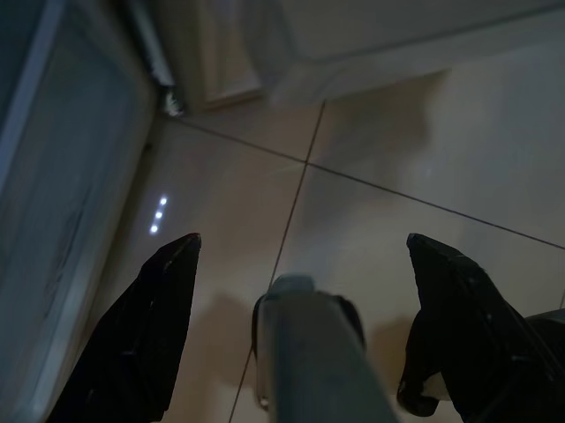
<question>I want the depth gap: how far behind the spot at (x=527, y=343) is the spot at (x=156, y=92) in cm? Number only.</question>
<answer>44.7</answer>
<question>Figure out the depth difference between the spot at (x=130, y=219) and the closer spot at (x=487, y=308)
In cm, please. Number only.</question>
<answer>49.5</answer>
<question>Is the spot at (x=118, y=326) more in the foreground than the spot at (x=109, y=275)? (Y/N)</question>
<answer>Y</answer>
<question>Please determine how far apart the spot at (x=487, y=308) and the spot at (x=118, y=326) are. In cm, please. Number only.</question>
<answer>7.7</answer>
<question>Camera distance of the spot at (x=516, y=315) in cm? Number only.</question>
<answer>7.4</answer>
